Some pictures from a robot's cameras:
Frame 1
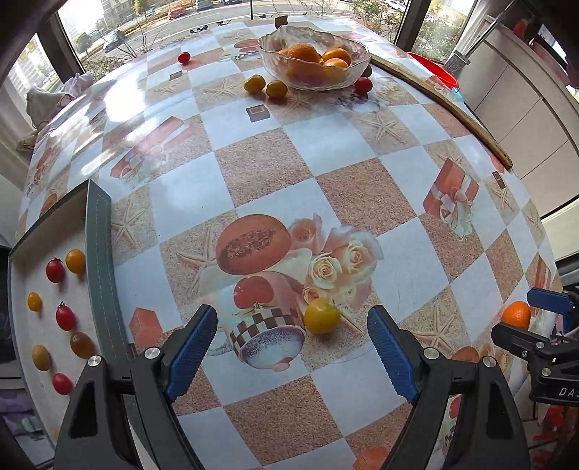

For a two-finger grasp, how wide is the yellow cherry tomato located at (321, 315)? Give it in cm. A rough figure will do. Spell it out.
two centimetres
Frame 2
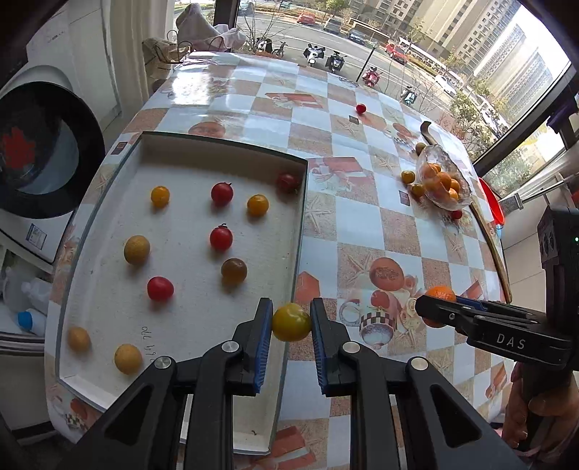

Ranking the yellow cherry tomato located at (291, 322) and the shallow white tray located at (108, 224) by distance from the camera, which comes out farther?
the shallow white tray
